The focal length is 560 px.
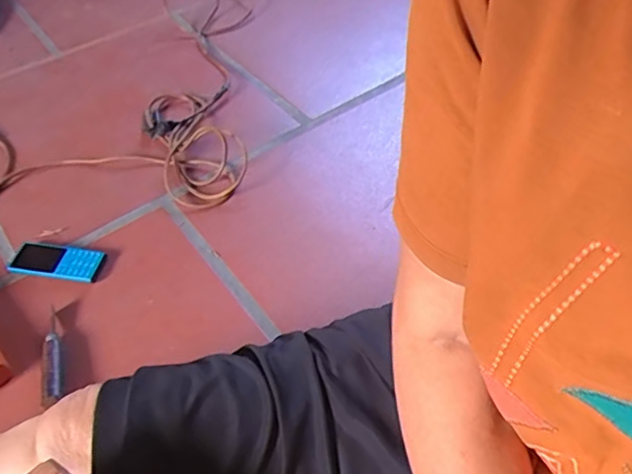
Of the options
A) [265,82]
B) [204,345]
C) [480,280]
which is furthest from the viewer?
[265,82]

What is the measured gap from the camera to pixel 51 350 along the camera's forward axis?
2.235ft

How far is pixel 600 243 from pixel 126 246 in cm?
70.8

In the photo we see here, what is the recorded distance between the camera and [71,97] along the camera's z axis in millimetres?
1088

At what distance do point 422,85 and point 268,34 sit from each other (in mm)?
1005

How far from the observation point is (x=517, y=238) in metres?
0.233

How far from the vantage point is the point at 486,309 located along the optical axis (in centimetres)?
27.6

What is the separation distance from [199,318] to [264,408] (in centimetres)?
29.5

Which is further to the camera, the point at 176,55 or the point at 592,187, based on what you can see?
the point at 176,55

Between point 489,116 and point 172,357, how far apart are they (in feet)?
1.886

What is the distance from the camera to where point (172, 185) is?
2.914 ft

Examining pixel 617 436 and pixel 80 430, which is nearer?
pixel 617 436

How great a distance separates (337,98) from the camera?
40.53 inches

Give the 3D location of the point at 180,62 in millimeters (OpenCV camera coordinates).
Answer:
(-288, -373, 1193)

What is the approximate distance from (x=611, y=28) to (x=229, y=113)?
0.864 m

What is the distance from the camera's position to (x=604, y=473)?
28.1 cm

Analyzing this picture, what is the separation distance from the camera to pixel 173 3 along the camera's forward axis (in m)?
1.185

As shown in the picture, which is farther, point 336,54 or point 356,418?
point 336,54

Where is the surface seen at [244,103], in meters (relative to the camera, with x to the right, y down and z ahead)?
(-0.131, -0.245, 1.025)

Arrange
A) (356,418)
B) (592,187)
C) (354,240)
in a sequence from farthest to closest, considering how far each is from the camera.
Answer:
1. (354,240)
2. (356,418)
3. (592,187)

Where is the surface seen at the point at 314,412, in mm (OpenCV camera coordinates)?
(-1, 140, 447)

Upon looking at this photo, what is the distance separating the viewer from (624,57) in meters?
0.185

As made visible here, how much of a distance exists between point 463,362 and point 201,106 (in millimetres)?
814
